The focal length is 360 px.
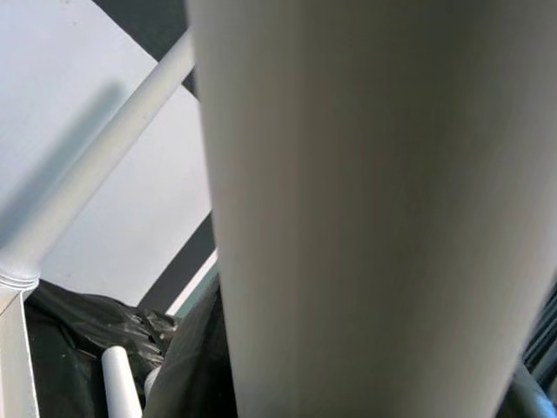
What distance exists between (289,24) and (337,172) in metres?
0.020

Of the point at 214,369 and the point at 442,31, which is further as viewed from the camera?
the point at 214,369

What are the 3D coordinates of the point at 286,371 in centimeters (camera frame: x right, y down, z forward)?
(0.1, 2.8, 6.3)

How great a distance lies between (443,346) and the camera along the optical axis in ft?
0.182

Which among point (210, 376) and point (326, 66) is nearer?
point (326, 66)

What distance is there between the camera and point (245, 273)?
61 millimetres

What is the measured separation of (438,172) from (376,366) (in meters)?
0.033

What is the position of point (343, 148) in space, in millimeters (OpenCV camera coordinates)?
(8, -8, 46)

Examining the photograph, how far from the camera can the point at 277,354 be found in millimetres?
62

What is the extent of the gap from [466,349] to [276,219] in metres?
0.038

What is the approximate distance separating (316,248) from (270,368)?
0.027 m

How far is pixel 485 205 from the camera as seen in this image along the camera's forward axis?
0.048m

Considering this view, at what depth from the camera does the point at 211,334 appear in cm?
6.9

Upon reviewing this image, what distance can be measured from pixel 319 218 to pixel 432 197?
16 mm

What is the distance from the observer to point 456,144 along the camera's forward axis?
45mm

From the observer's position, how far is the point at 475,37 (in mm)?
41

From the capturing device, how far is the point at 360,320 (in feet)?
0.179

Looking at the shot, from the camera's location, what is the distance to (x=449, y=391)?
2.32 inches

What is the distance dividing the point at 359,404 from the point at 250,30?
62 mm

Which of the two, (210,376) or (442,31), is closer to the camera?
(442,31)

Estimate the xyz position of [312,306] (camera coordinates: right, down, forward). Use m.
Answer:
(0.005, 0.015, 0.056)
